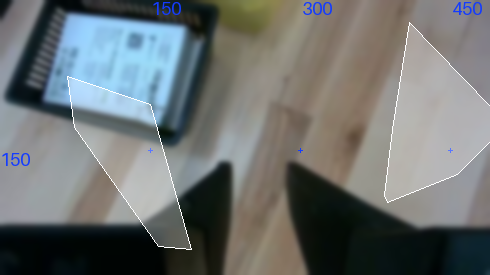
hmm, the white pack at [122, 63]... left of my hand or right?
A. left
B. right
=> A
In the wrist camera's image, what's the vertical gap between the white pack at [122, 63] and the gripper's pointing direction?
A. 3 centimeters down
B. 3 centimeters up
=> B
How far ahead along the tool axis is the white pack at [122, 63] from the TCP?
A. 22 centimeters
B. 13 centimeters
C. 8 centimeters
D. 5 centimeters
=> B
